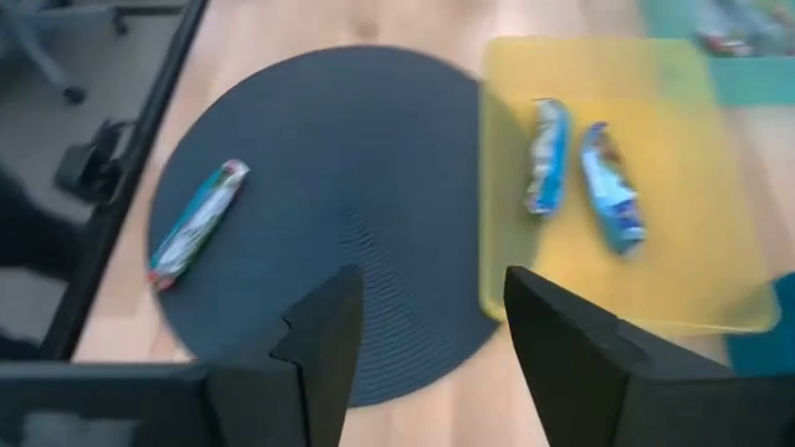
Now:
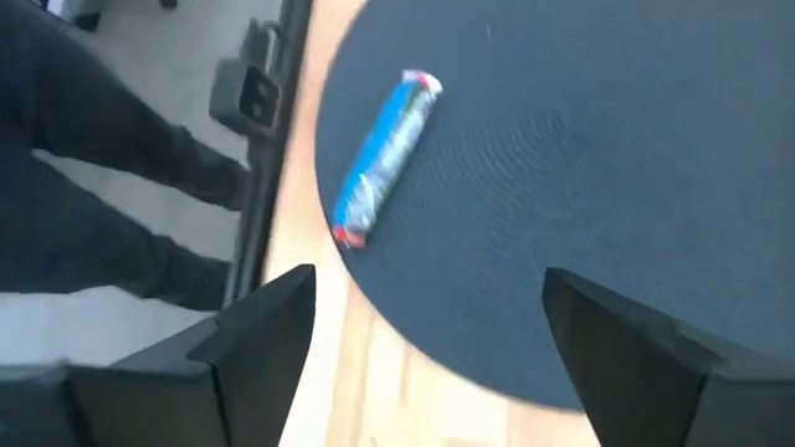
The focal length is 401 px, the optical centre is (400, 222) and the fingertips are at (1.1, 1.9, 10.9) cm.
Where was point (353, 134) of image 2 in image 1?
[180, 204]
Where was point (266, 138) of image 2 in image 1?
[106, 207]
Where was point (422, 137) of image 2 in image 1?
[230, 207]
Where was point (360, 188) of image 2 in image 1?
[174, 240]
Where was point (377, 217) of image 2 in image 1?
[189, 267]
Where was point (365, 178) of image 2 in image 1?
[179, 234]
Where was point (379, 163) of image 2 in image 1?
[191, 223]
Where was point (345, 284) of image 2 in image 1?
[155, 325]
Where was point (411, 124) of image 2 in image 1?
[220, 195]
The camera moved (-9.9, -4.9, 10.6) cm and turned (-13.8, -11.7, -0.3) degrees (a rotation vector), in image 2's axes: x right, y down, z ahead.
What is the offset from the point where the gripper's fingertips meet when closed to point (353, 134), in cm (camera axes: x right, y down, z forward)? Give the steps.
Same point in image 1: (180, 204)
Lens distortion: small
Corrected for the turn = (180, 204) rotated by (13.8, 11.7, 0.3) degrees = (271, 109)
Parallax in x = 271 - 353 = -82 px
Pixels from centre = 271 - 400 = -129 px
Depth = (focal length × move right - pixels from centre × move ahead) / parallax = (401 × (-9.9) - (-129) × 10.6) / (-82) = (-3969.9 - (-1367.4)) / (-82) = -2602.5 / (-82) = 31.7 cm
Right of the camera = (x - centre x) × depth / focal length = (353 - 400) × 31.7 / 401 = -3.7 cm
Down from the camera = (y - centre y) × depth / focal length = (134 - 222) × 31.7 / 401 = -7.0 cm
Offset = (right, down, depth) - fingertips = (-3.7, -7.0, 31.7) - (1.1, 1.9, 10.9) = (-4.8, -8.9, 20.8) cm
Would closing now pinch that exact spot? no
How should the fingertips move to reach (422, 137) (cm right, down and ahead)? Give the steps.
Same point in image 1: (230, 207)
Lens distortion: small
Corrected for the turn = (230, 207) rotated by (13.8, 11.7, 0.3) degrees = (316, 111)
Parallax in x = 316 - 422 = -106 px
Pixels from centre = 316 - 400 = -84 px
Depth = (focal length × move right - pixels from centre × move ahead) / parallax = (401 × (-9.9) - (-84) × 10.6) / (-106) = (-3969.9 - (-890.4)) / (-106) = -3079.5 / (-106) = 29.1 cm
Right of the camera = (x - centre x) × depth / focal length = (422 - 400) × 29.1 / 401 = 1.6 cm
Down from the camera = (y - centre y) × depth / focal length = (137 - 222) × 29.1 / 401 = -6.2 cm
Offset = (right, down, depth) - fingertips = (1.6, -6.2, 29.1) - (1.1, 1.9, 10.9) = (0.5, -8.1, 18.2) cm
Would closing now pinch that exact spot? no
